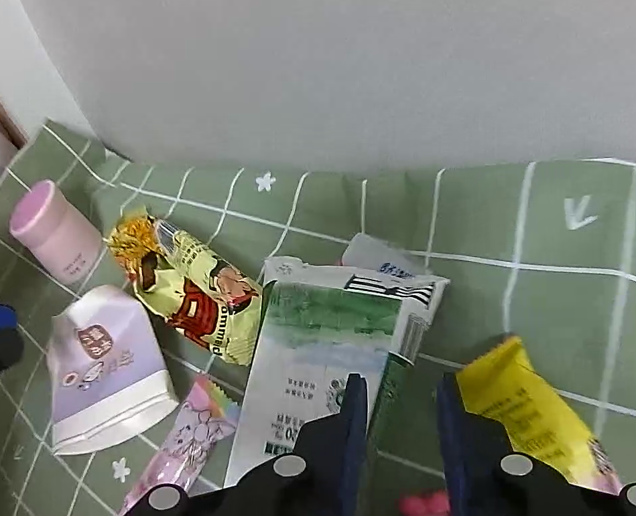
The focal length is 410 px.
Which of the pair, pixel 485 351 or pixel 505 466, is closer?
pixel 505 466

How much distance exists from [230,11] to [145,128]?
0.147 meters

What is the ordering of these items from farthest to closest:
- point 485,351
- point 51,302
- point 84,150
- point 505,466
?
1. point 84,150
2. point 51,302
3. point 485,351
4. point 505,466

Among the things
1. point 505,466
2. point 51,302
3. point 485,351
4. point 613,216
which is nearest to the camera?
point 505,466

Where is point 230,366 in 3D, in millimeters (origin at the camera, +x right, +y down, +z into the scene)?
(-45, 53, 202)

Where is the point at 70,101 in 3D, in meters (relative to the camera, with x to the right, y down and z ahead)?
(-0.225, -0.138, 0.302)

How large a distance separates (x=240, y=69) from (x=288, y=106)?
34 millimetres

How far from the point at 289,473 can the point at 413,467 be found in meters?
0.097

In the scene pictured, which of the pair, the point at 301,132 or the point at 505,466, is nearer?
the point at 505,466

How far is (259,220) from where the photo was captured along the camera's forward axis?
248 mm

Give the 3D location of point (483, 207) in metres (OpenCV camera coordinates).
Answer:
(0.072, -0.023, 0.171)

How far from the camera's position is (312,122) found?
21.2cm

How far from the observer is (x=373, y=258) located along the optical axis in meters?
0.200

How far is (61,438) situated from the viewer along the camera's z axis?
0.185m

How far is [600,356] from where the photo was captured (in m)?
0.119

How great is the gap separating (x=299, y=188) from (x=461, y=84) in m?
0.119

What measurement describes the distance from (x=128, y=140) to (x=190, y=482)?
271 mm

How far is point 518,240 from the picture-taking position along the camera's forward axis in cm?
15.5

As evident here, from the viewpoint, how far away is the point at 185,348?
8.52 inches

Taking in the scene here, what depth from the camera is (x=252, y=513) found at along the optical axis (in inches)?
2.53

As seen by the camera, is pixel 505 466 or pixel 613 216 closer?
pixel 505 466

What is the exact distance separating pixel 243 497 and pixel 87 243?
26.8cm

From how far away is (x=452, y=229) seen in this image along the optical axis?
0.183m
